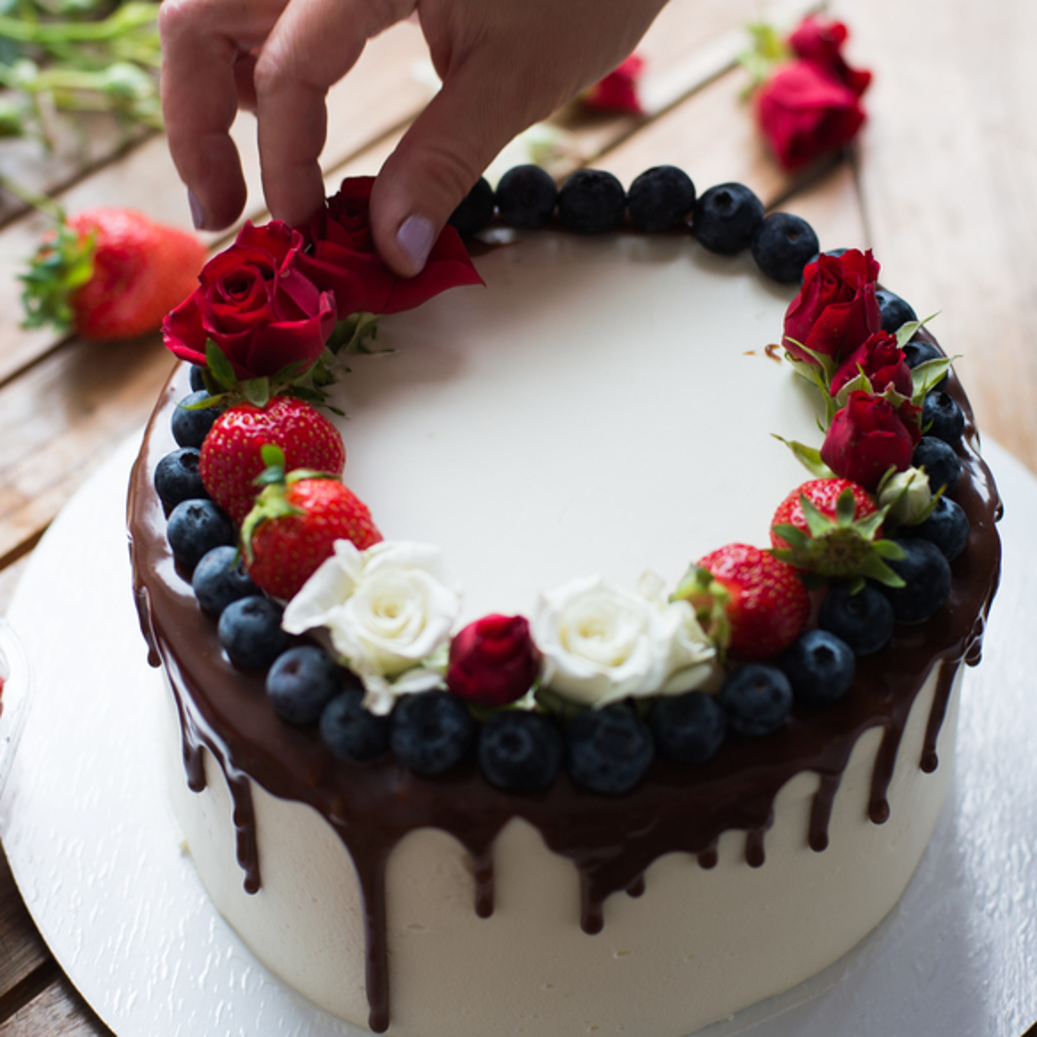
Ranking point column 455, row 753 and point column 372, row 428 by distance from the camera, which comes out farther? point column 372, row 428
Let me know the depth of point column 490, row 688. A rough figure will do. 0.39 m
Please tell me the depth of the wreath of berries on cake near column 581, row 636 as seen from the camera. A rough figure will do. 0.39 m
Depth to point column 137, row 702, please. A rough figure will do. 0.51 m
